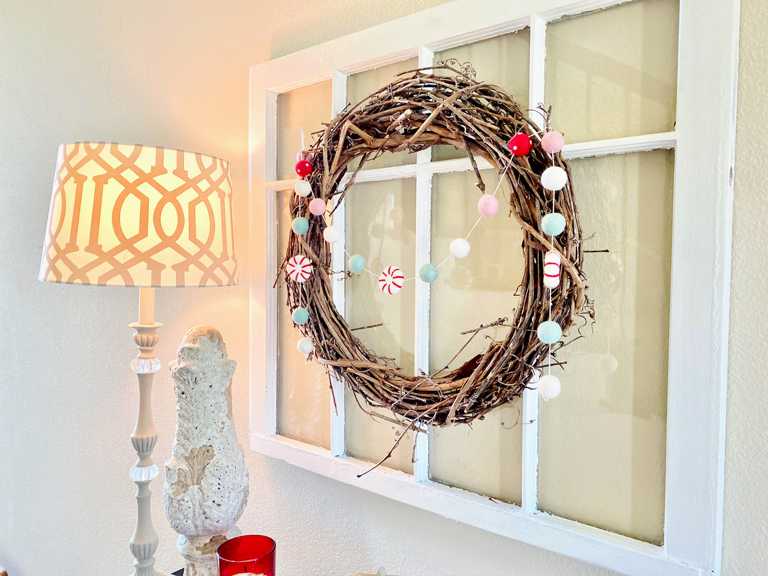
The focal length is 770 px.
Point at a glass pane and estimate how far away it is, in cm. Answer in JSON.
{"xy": [615, 356], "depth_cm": 107.0}
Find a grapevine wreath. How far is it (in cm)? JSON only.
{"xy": [528, 199], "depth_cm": 107.1}
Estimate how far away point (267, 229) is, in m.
1.453
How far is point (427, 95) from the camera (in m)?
1.138
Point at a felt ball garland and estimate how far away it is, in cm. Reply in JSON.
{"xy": [456, 246], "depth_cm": 109.0}
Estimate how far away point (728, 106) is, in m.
0.967
